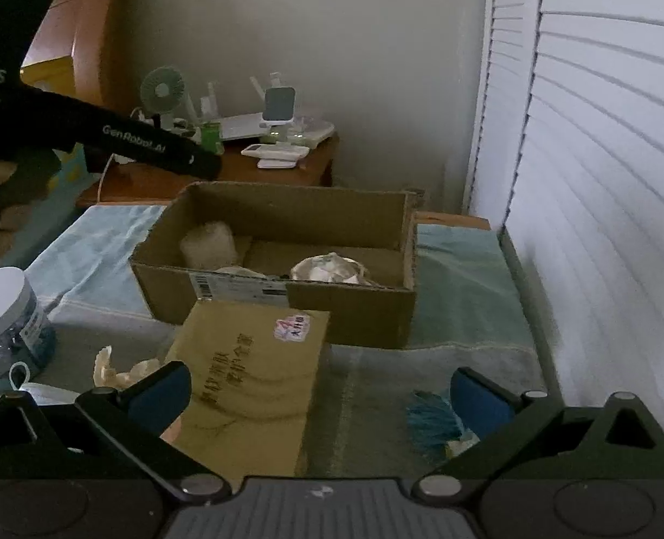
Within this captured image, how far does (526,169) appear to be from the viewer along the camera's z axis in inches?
16.45

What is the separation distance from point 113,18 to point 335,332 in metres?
0.930

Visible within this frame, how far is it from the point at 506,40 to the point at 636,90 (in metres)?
0.512

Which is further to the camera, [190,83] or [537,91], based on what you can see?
[190,83]

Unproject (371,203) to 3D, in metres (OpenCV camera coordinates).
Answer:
(0.038, -0.063, 0.379)

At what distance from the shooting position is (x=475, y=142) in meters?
0.866

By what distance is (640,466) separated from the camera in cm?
4.9

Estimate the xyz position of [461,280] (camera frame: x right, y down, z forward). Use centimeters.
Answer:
(12.3, 1.1, 37.3)

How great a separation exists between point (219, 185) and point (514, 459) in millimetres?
380

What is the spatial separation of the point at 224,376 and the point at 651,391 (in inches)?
9.41

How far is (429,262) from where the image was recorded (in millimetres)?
397

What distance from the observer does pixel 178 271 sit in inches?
11.43

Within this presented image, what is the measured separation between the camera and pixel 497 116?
26.67 inches

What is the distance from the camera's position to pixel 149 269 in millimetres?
294

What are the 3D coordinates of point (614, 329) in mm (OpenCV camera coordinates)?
(183, 38, 212)

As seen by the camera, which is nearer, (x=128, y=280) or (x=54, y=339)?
(x=54, y=339)

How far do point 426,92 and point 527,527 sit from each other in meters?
0.967

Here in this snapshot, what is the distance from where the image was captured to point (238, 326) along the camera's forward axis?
0.247 meters

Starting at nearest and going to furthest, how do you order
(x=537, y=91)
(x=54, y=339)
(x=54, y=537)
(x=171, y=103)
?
1. (x=54, y=537)
2. (x=54, y=339)
3. (x=537, y=91)
4. (x=171, y=103)

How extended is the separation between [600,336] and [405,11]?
0.829 m

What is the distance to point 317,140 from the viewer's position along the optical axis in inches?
32.84

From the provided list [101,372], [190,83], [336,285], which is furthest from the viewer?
[190,83]

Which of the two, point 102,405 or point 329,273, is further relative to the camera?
point 329,273
